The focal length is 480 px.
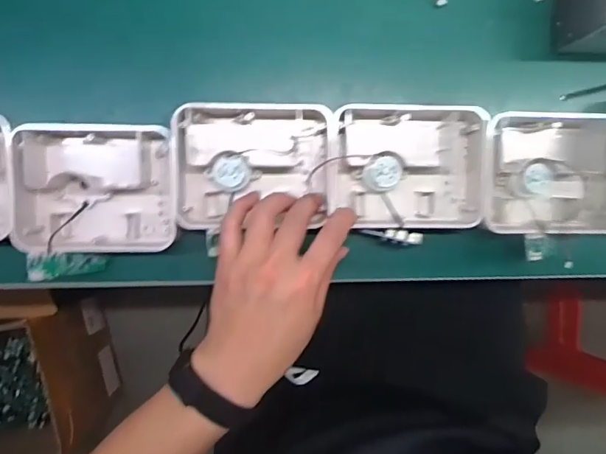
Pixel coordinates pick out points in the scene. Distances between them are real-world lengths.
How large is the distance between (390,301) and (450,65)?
0.815 ft

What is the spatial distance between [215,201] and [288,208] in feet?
0.28

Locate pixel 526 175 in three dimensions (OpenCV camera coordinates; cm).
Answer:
(18.6, -4.3, 40.2)

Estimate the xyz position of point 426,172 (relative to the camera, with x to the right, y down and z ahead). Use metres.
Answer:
(0.108, -0.048, 0.423)

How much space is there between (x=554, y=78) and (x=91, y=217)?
426mm

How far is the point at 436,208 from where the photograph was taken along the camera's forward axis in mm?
429

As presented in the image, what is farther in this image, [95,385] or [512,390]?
[95,385]

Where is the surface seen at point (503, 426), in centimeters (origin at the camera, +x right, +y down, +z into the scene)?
(19.0, 18.9, 45.7)

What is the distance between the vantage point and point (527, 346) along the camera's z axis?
3.556ft

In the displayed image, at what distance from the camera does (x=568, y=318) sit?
1.04 meters

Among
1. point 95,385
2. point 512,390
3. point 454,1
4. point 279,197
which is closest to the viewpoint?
point 279,197

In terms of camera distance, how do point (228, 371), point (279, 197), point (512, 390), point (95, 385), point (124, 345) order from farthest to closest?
point (124, 345) > point (95, 385) > point (512, 390) > point (279, 197) > point (228, 371)

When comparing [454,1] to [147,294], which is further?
[147,294]

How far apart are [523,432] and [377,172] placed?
0.935 feet

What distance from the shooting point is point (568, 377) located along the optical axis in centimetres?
104.1

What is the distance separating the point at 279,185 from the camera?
1.390 ft

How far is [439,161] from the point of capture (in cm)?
43.1

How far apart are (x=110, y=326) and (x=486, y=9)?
1042 mm

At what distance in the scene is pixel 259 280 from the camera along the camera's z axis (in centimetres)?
34.2

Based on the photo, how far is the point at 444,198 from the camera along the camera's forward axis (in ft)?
1.40

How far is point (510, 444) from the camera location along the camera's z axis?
0.41 metres

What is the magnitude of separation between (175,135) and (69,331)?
28.29 inches

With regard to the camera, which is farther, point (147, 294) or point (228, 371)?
point (147, 294)
